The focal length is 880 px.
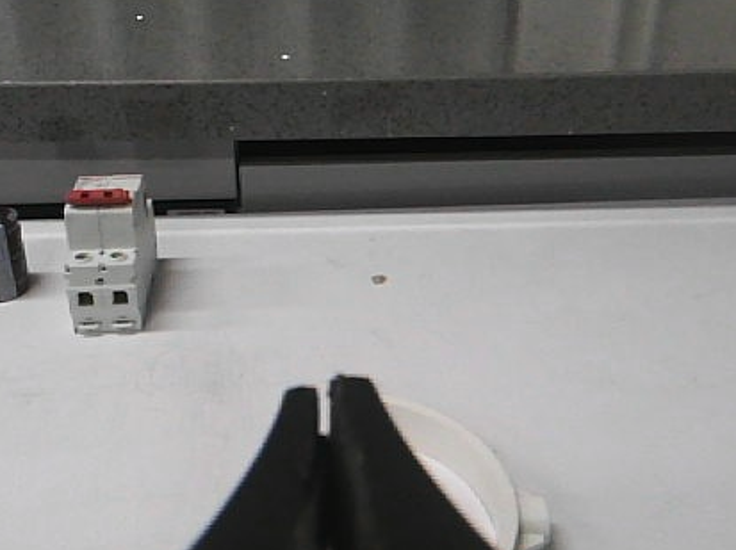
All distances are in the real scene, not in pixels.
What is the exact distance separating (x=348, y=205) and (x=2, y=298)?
23.1cm

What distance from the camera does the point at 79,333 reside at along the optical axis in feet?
1.507

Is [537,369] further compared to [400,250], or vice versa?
[400,250]

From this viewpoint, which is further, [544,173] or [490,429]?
[544,173]

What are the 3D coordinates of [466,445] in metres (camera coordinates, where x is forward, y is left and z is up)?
(0.367, -0.040, -0.069)

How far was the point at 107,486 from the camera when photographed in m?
0.367

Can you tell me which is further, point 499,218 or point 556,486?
point 499,218

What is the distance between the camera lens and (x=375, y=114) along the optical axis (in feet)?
1.795

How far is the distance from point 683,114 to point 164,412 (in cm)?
37.3

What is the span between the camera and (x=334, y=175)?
0.587 meters

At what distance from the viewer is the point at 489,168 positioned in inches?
23.40

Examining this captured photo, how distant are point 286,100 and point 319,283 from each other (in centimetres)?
11.9

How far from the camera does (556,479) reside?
378 millimetres

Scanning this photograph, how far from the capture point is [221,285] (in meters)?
0.505

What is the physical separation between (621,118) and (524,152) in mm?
66

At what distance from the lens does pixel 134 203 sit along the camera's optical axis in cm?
44.7

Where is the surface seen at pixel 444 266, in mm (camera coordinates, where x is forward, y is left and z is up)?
(528, -46, 6)

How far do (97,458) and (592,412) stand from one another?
0.223 meters

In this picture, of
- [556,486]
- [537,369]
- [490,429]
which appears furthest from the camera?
[537,369]

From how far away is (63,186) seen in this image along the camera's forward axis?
564 millimetres

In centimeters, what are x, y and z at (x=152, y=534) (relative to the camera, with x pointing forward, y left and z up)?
(34.6, 8.4, -10.0)

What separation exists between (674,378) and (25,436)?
1.001 ft

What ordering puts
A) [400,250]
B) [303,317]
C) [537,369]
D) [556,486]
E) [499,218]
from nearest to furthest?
[556,486] < [537,369] < [303,317] < [400,250] < [499,218]
